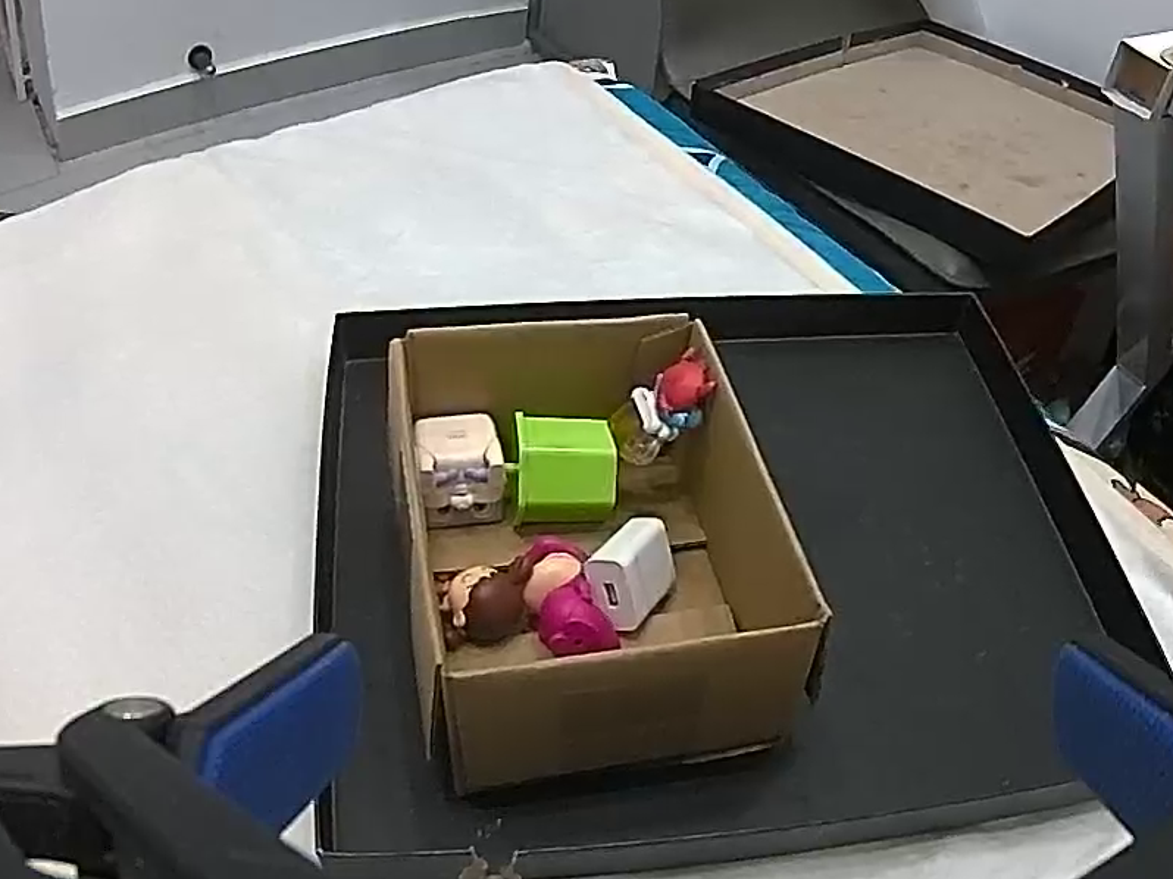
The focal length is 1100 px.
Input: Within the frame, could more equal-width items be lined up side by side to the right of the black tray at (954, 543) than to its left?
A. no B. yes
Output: A
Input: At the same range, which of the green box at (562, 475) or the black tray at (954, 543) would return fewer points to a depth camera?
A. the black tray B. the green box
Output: B
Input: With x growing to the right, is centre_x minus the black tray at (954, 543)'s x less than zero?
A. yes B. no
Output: A
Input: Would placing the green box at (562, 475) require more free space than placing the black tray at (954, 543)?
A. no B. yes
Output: A
